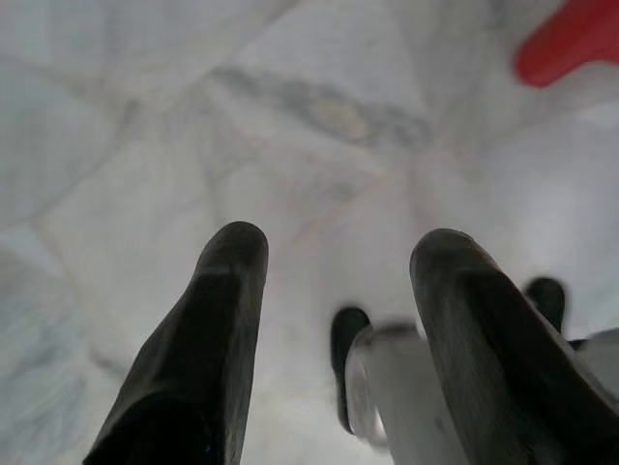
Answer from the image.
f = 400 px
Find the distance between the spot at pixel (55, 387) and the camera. 688 millimetres
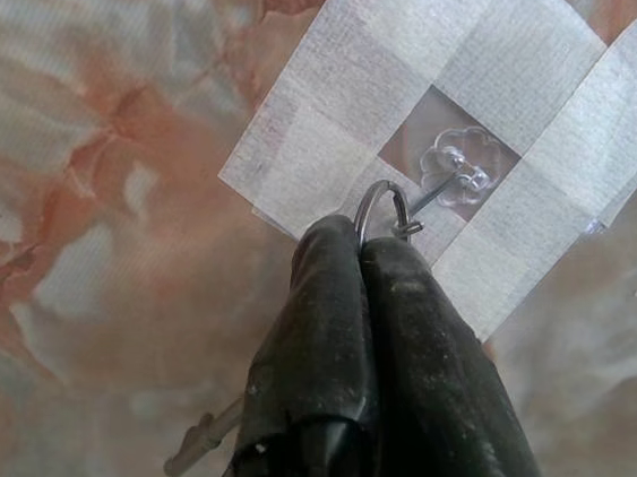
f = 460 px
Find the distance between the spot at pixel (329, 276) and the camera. 74 millimetres
